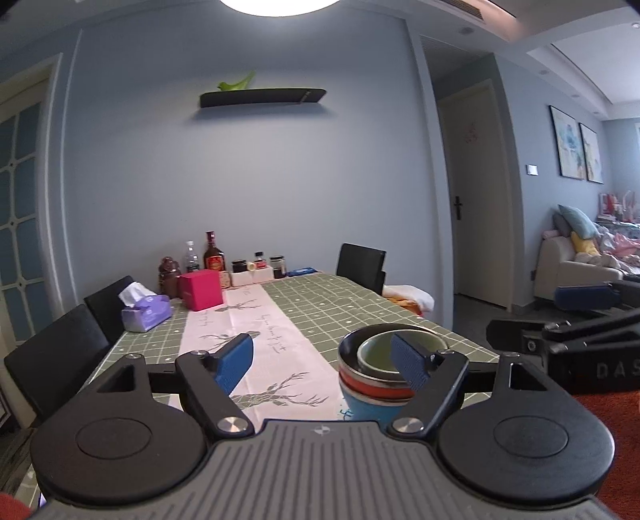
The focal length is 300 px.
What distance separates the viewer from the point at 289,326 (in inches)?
29.39

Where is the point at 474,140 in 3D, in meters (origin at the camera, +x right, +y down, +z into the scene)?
(1.503, -1.245, 2.466)

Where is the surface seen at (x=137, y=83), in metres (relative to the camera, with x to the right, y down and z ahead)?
(-0.924, -0.921, 1.076)

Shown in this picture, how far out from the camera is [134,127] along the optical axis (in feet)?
3.667

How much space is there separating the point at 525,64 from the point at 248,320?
3275 mm

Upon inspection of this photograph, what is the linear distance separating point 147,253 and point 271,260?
23.47 inches

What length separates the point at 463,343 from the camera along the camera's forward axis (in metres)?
0.523

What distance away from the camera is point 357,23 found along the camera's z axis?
137.9cm

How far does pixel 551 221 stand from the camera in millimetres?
2265

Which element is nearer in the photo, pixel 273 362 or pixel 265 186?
pixel 273 362

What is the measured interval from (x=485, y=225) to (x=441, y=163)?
1.261 meters

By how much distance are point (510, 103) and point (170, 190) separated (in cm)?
271.4

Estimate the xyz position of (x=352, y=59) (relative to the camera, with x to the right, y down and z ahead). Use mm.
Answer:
(179, -1194, 1411)

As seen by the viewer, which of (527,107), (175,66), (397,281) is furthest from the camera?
(527,107)

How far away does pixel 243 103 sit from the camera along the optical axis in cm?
126.8

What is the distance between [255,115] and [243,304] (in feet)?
3.038

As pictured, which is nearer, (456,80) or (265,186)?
(265,186)

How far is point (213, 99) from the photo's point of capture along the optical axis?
1.149m

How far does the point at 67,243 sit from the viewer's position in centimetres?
107.6

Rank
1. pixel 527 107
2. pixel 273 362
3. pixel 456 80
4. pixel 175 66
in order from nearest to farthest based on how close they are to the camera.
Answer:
pixel 273 362, pixel 175 66, pixel 527 107, pixel 456 80

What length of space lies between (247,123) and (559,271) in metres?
2.632

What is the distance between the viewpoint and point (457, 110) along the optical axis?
8.365ft
